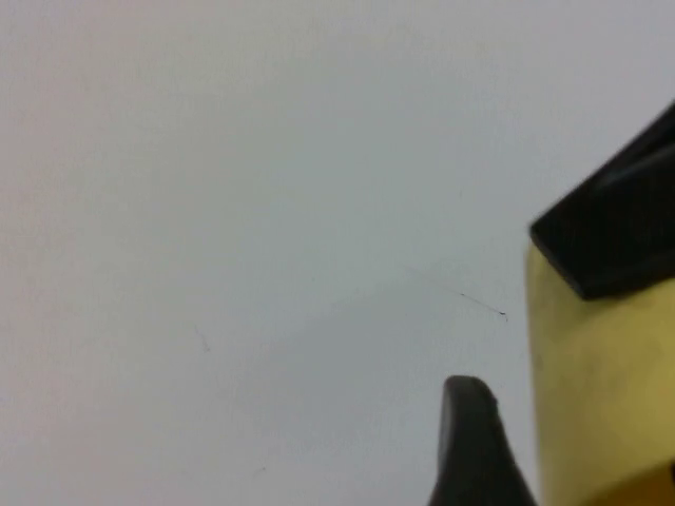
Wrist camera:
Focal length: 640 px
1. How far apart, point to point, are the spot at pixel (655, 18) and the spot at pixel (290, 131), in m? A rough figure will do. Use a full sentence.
As the crow flies, the spot at pixel (655, 18) to the spot at pixel (290, 131) is 0.36 metres.
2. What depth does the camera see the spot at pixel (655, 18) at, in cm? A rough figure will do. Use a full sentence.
In this image, the depth of the spot at pixel (655, 18) is roughly 58 centimetres.
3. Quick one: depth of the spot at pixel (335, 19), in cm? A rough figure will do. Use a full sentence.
The camera sees the spot at pixel (335, 19) at a depth of 47 centimetres.
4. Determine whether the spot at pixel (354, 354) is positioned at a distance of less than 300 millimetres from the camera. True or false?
false
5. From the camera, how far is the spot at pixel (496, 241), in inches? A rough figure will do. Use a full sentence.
The range from the camera to the spot at pixel (496, 241) is 21 inches.
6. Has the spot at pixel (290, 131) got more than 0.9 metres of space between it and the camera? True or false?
false
